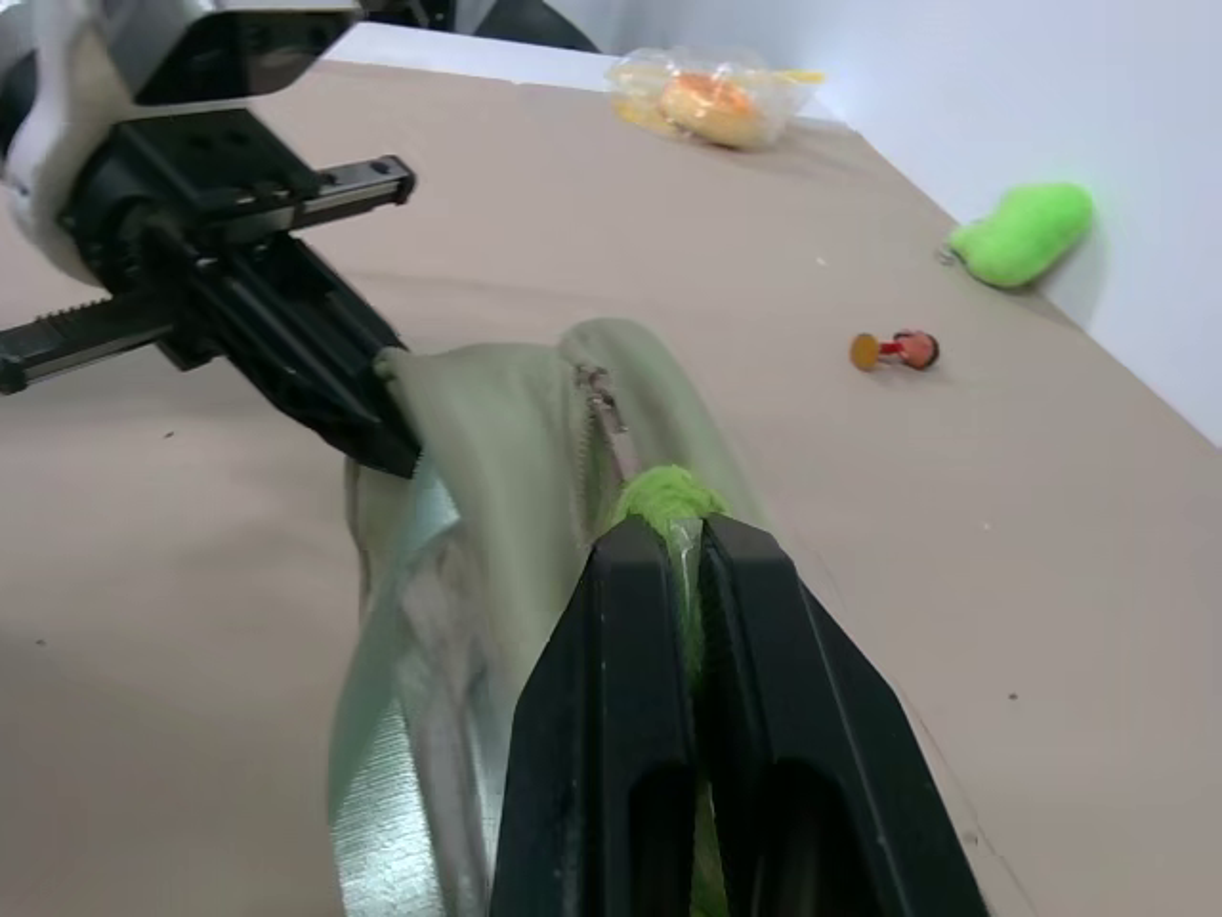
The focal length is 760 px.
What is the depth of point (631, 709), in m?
0.062
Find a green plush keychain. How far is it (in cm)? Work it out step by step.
Pixel: (1007, 249)
Edges: (1003, 200), (1051, 265)
Span in pixels = √((1051 − 1003)² + (265 − 200)²) = 81 px
Actual span ≈ 6.7 cm
Distance = focal length × actual span ÷ span in pixels = 760 × 6.7 ÷ 81 = 62.9 cm
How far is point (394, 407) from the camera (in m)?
0.179
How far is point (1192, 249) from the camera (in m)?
0.540
